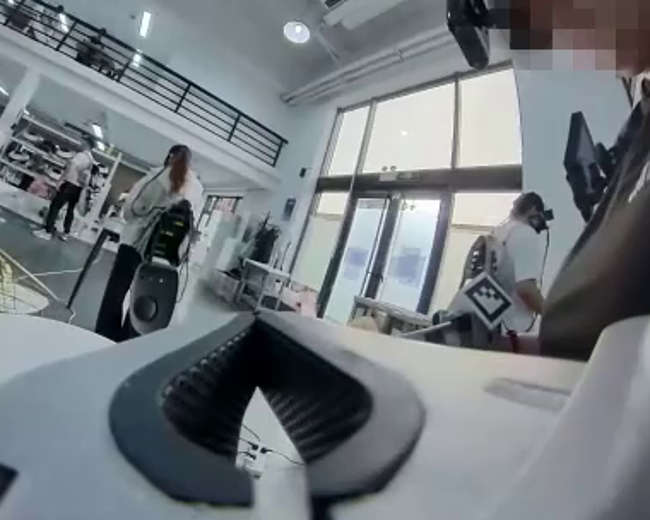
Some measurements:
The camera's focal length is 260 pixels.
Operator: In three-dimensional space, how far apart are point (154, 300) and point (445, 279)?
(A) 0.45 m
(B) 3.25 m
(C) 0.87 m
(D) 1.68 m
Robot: B
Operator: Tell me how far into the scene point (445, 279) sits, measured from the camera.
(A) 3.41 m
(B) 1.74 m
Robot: A
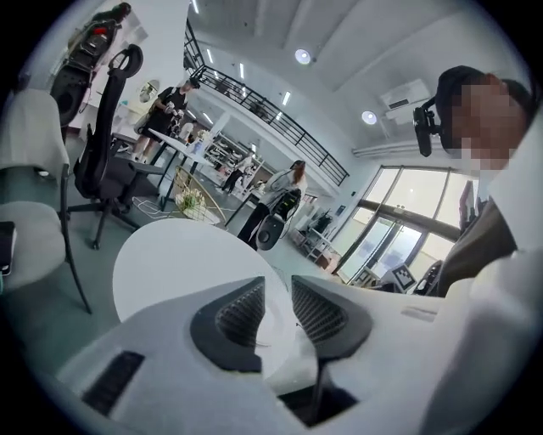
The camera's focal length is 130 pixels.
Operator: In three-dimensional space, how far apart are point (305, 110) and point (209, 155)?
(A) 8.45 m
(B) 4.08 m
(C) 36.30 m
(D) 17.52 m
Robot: B
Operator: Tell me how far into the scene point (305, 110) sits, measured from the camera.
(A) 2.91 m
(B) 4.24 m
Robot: B
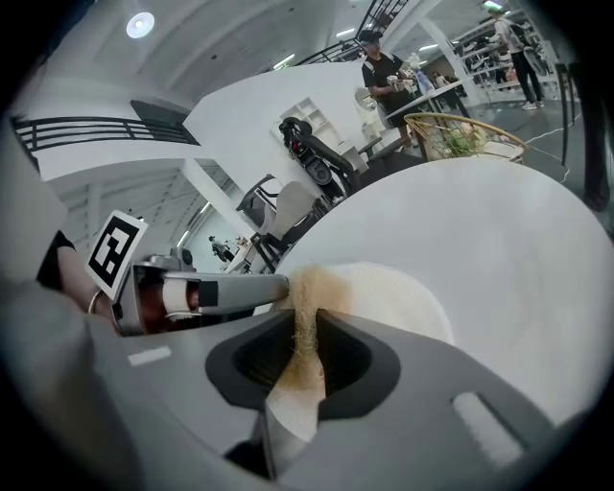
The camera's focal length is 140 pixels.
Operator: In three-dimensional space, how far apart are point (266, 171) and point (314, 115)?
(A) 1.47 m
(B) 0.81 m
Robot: A
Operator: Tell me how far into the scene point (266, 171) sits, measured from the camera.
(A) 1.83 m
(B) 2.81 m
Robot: B
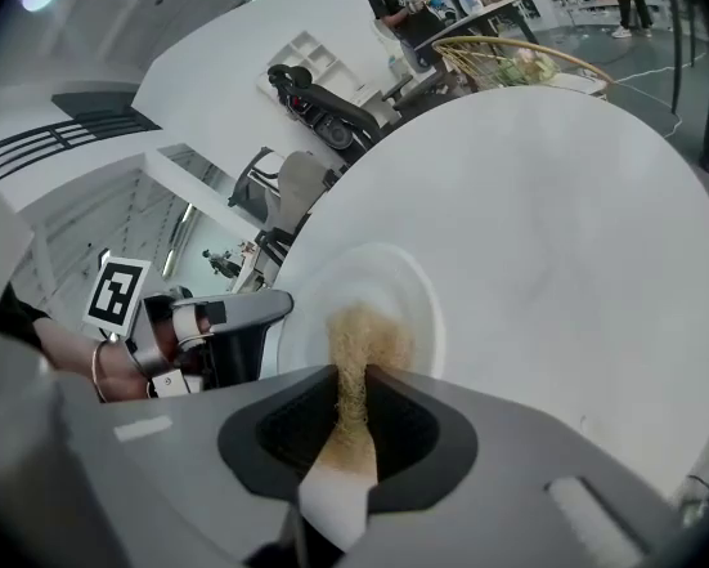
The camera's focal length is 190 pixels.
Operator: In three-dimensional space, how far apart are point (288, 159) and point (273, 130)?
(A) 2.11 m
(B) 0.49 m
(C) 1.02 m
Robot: A
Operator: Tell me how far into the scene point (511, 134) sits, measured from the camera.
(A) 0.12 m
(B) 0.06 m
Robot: A
